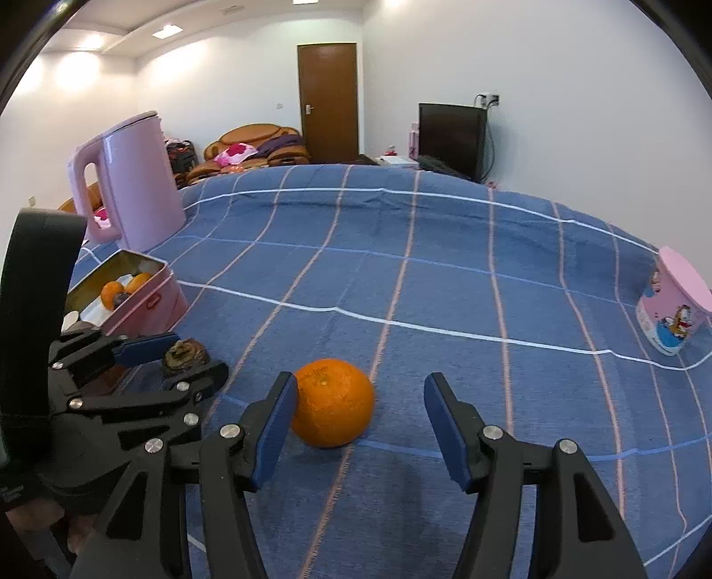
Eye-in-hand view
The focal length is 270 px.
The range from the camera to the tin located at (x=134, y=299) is 16.0 cm.
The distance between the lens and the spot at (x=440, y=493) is 10.7 cm.
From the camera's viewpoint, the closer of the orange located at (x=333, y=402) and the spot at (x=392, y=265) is the orange located at (x=333, y=402).
